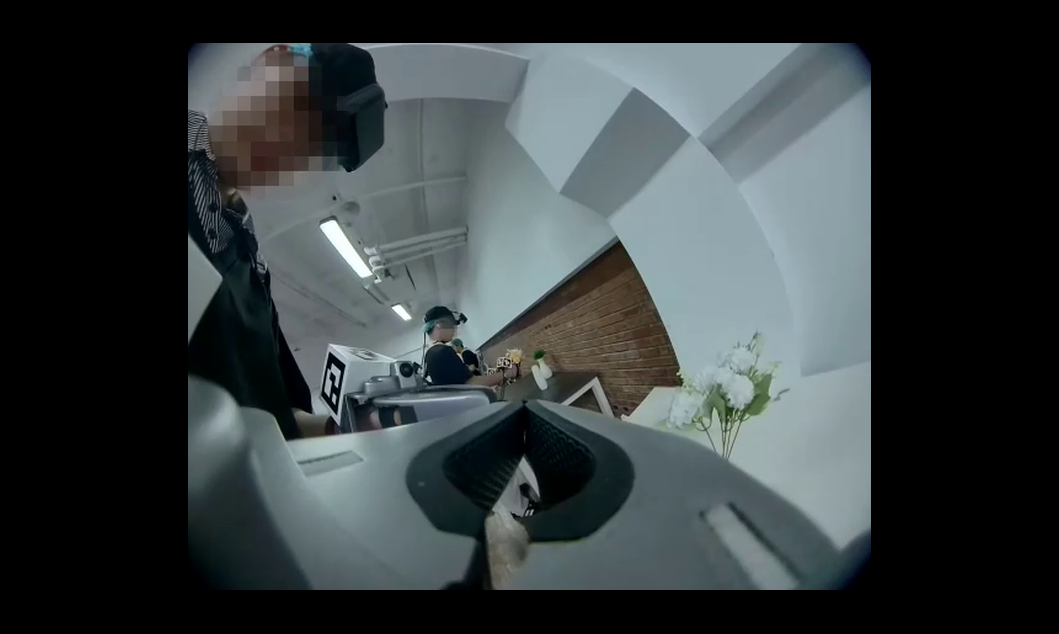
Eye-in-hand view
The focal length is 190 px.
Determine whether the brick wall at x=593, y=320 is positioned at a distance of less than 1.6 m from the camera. yep
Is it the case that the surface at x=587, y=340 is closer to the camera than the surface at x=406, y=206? yep
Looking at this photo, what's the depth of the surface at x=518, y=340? Somewhere near 2.19 m.
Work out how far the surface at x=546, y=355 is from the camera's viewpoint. Depth: 1.73 m.
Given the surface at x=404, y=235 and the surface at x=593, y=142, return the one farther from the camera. Farther: the surface at x=404, y=235
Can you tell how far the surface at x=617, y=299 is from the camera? It's roughly 0.87 m from the lens.
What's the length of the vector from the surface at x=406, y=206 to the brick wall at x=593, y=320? 2.22 m or so.
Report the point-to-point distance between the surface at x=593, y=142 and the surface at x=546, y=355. Roughly 1.59 m.
